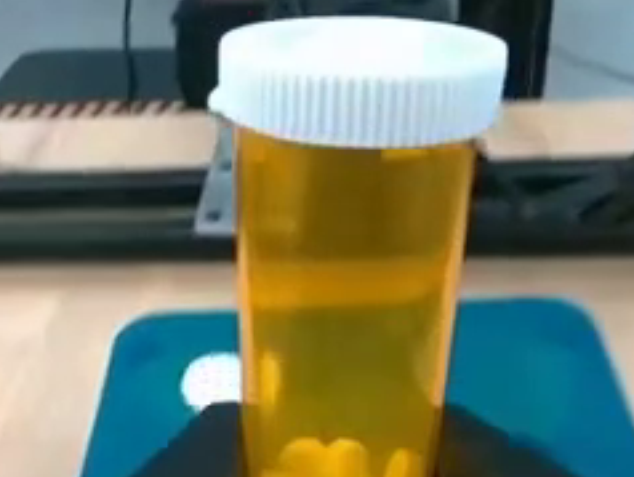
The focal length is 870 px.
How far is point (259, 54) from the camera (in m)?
0.08
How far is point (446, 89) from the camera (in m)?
0.07
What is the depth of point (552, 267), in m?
0.45
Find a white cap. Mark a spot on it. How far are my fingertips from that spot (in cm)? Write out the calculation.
Where the fingertips would meet: pixel (340, 447), depth ≈ 11.0 cm
White cap: pixel (339, 83), depth ≈ 7.3 cm
Ahead = object depth - fingertip depth = 7.3 - 11.0 = -3.7 cm
Right of the fingertips ≈ -0.3 cm
Down from the fingertips ≈ -3.7 cm
Distance = √(ahead² + right² + down²) = √((-3.7)² + (-0.3)² + (-3.7)²) = 5.2 cm
